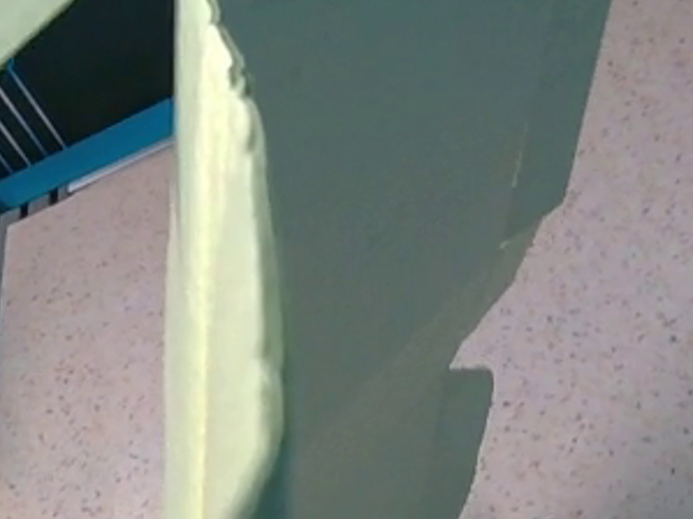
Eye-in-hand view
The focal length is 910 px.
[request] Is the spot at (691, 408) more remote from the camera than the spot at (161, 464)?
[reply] no
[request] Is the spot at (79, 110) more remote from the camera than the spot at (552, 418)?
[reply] yes
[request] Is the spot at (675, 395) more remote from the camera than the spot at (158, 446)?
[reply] no
